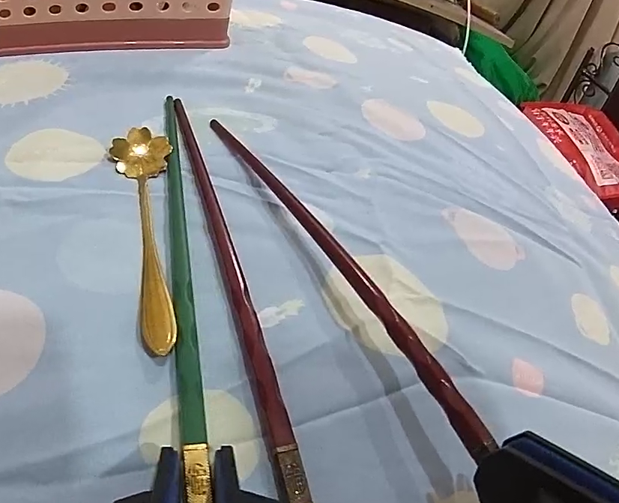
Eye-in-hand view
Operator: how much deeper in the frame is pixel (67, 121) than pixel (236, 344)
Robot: 6.4 cm.
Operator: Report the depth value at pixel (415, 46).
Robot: 50.0 cm.
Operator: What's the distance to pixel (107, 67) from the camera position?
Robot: 26.6 cm.
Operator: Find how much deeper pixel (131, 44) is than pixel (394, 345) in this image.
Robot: 12.6 cm.
